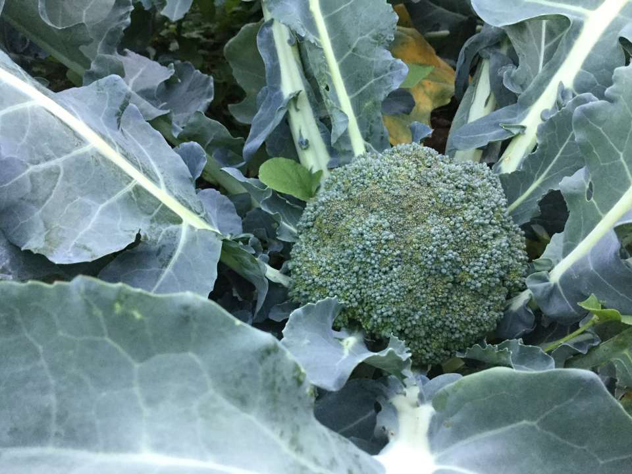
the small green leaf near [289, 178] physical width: 2.3 centimetres
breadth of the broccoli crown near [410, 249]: 14.8 centimetres
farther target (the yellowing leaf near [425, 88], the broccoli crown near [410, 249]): the yellowing leaf
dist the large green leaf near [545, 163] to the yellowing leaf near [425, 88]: 17.9 centimetres
